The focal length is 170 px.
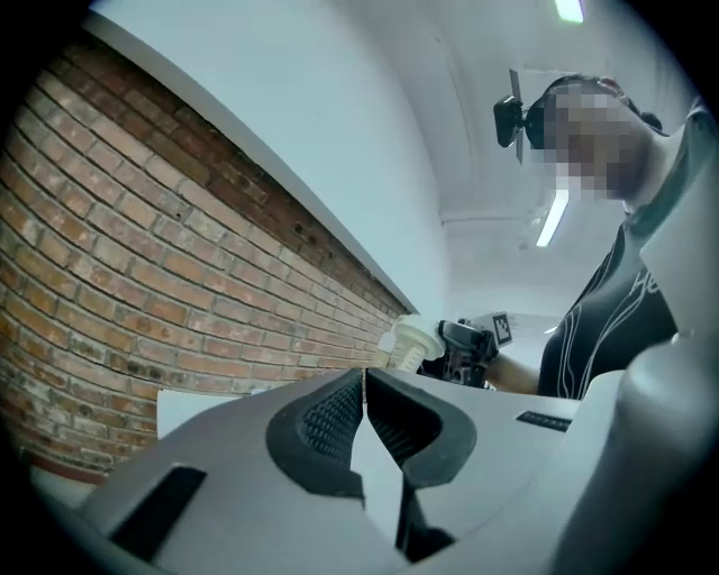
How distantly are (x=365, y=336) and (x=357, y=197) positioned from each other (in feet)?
2.54

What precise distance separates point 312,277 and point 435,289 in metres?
1.67

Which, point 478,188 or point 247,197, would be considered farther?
point 478,188

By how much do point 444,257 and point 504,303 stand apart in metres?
1.57

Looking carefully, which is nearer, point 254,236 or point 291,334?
point 254,236

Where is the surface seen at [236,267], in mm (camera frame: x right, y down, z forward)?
(-360, -55, 428)

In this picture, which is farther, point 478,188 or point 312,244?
point 478,188

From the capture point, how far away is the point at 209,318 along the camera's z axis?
370 mm

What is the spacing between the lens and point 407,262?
1103 mm

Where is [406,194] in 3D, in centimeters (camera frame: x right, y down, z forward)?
(30.0, -60.6, 101.8)

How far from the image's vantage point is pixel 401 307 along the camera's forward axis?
146.7cm

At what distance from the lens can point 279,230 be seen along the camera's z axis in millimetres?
527

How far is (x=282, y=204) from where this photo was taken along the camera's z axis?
0.52 m

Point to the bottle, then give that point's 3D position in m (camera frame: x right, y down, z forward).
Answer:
(411, 343), at (0.075, 0.083, 0.237)

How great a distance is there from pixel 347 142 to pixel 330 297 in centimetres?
64.8

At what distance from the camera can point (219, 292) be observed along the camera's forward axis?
1.286 ft

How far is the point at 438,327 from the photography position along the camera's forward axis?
0.23 m

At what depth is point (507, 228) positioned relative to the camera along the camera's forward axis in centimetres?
203.8
